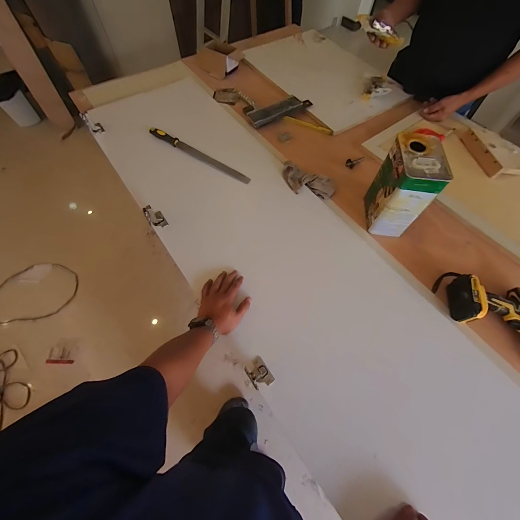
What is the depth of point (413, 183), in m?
0.648
